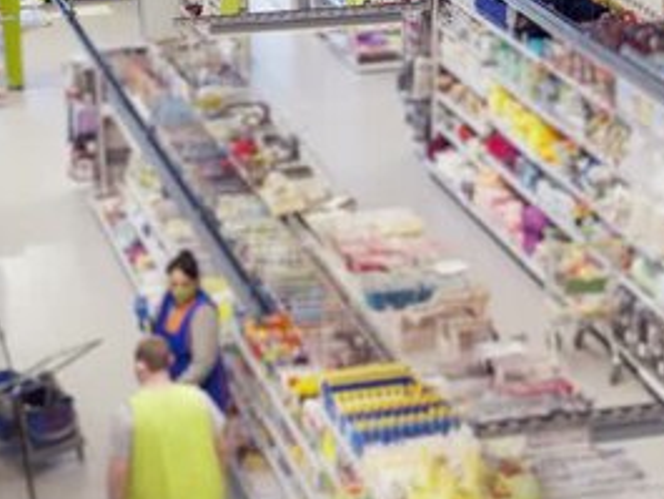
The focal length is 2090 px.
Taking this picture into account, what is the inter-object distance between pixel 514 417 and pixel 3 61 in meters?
10.6

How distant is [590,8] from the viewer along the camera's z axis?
13.0 meters

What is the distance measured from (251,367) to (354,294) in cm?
70

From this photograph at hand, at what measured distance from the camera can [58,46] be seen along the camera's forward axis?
19.6 m

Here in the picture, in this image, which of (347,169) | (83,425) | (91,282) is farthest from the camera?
(347,169)

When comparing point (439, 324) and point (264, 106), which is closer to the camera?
point (439, 324)

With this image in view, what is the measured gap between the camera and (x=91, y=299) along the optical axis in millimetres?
13036

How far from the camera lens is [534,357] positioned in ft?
29.6

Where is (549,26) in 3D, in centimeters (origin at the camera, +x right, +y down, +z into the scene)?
(133, -136, 1267)

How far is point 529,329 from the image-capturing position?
12498mm

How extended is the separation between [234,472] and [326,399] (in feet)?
5.12

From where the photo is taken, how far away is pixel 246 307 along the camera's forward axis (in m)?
10.3

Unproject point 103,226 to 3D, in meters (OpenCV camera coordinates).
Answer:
(-1.55, -0.15, 14.32)

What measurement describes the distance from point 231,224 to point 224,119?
139cm

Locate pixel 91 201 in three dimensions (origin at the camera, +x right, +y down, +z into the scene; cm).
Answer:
(-169, -33, 1472)

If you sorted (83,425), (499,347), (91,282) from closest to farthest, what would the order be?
(499,347) < (83,425) < (91,282)

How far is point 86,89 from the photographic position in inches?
574

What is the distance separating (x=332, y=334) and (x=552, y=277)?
9.15 feet

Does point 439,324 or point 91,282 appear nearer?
point 439,324

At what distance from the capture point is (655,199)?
11.5m

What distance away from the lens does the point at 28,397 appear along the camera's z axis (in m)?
10.9

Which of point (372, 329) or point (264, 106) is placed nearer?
point (372, 329)

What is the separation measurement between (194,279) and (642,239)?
8.92 feet
